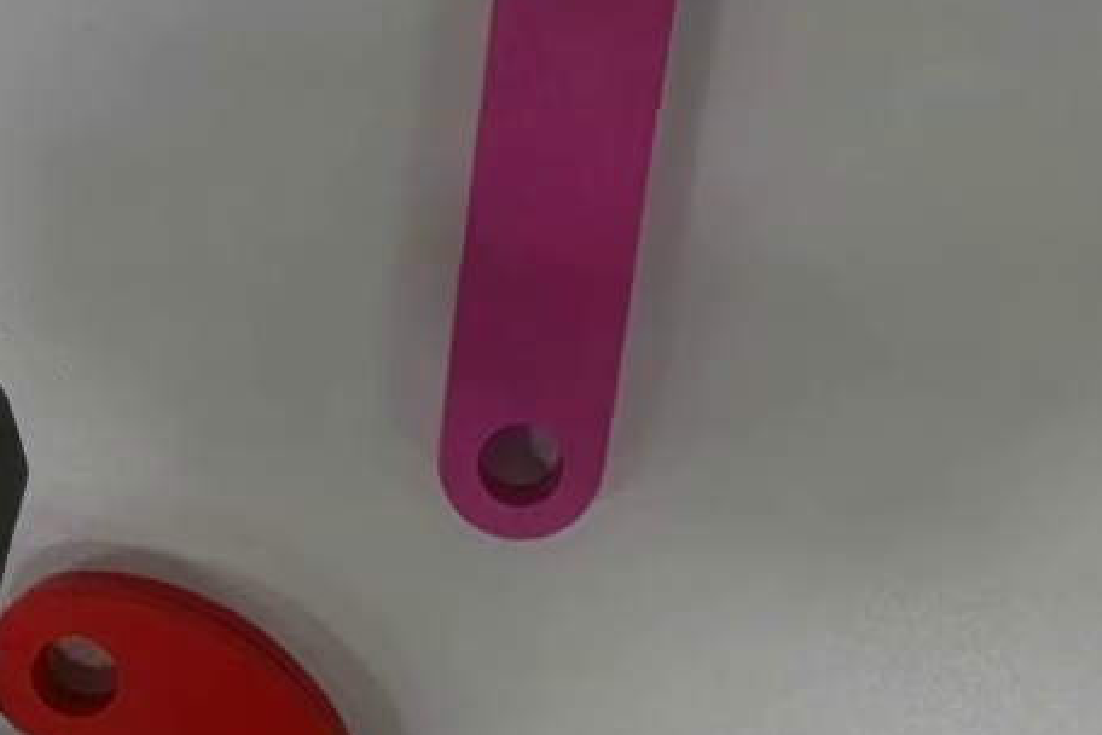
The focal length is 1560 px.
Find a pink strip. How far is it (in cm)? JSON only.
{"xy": [564, 390], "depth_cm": 16.5}
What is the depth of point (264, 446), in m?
0.175
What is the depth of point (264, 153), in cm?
16.7
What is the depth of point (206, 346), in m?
0.172
